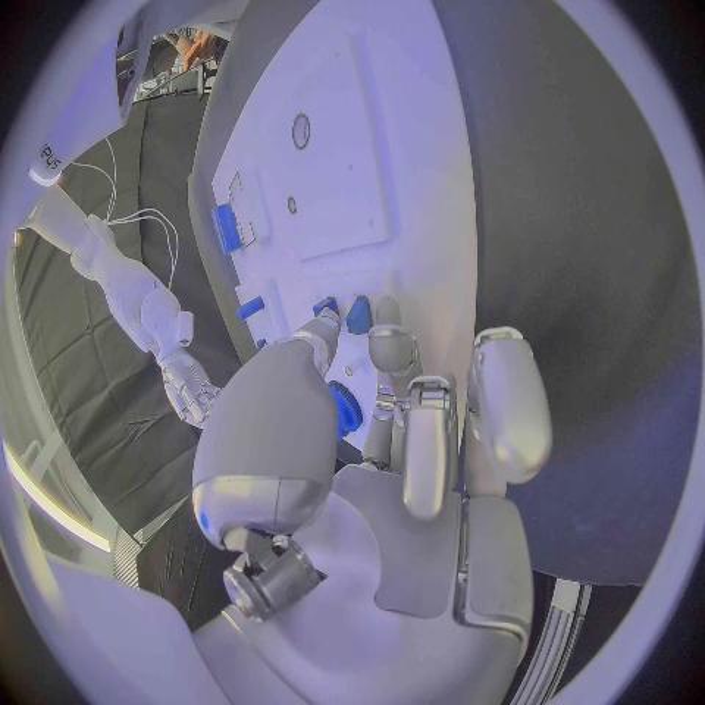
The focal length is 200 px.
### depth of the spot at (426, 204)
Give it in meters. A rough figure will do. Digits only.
0.09

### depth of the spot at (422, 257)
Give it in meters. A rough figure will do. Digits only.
0.11

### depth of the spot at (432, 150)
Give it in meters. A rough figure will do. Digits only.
0.08

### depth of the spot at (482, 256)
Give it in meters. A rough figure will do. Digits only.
0.09

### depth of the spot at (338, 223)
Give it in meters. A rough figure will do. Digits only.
0.13

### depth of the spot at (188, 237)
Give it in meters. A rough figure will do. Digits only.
0.77

